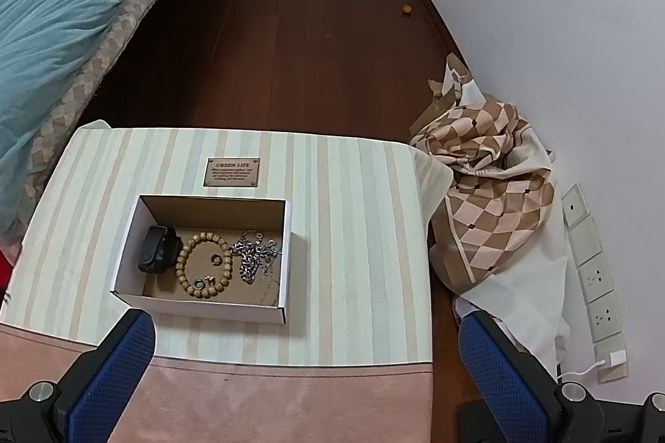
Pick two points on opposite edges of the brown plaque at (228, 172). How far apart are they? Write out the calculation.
Real size ~ 7.6 cm
Opposite edges: (204, 172), (258, 172)
Size in the image = 258 - 204 = 54 px
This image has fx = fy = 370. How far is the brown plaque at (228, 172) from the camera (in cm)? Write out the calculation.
Depth = focal length * real size / size in the image = 370 * 7.6 / 54 = 52.1 cm
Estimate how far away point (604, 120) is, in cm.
56.5
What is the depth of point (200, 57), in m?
1.35
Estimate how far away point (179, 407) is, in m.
0.34
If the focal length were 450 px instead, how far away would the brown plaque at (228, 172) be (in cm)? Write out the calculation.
Depth = focal length * real size / size in the image = 450 * 7.6 / 54 = 63.3 cm
